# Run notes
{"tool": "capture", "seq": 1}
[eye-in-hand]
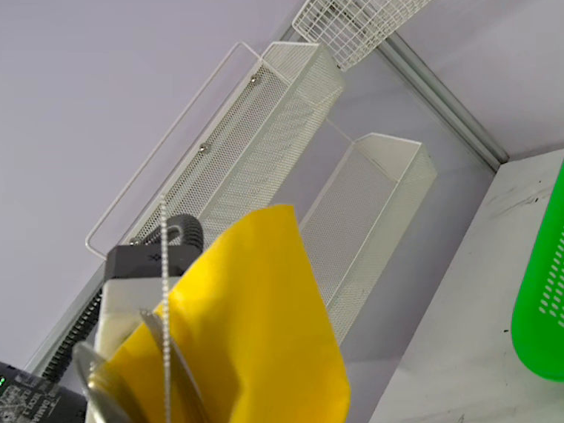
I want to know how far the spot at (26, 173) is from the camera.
Roughly 651 millimeters.

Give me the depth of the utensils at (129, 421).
Roughly 116 millimeters.

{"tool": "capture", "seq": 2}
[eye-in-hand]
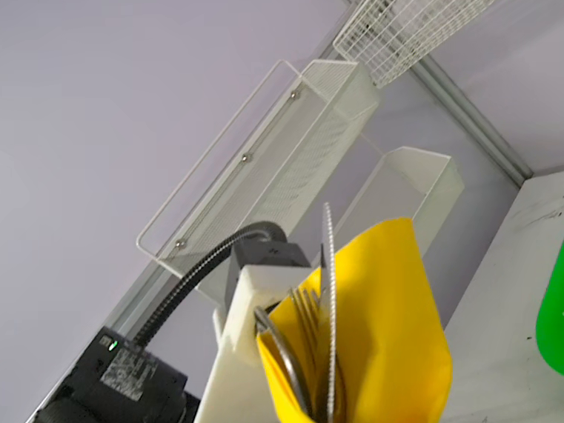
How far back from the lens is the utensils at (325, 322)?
Roughly 154 millimeters.

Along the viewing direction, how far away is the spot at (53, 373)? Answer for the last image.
Roughly 659 millimeters.

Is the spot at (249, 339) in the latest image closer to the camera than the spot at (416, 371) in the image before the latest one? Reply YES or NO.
YES.

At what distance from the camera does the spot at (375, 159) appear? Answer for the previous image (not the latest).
Roughly 709 millimeters.

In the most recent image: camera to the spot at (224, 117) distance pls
Roughly 736 millimeters.

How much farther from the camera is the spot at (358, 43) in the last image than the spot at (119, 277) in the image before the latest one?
595 millimeters.

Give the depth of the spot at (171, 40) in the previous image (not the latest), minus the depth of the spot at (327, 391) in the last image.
564 millimeters.

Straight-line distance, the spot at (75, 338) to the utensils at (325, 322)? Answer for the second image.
Roughly 586 millimeters.

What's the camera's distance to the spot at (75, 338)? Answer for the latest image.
Roughly 668 millimeters.

